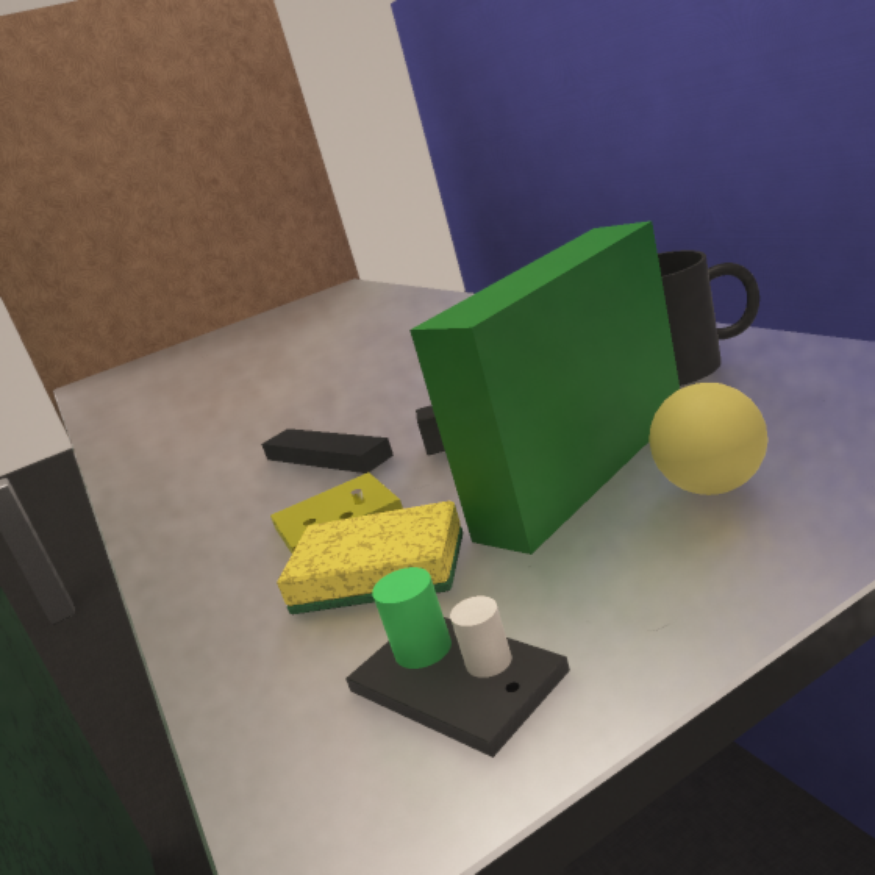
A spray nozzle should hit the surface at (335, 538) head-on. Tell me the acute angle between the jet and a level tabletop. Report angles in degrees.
~90 degrees.
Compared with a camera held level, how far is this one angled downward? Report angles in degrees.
~21 degrees.
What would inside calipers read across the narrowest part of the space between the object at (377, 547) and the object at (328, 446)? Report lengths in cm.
~12.1 cm.
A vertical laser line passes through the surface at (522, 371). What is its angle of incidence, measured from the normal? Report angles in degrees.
~90 degrees.
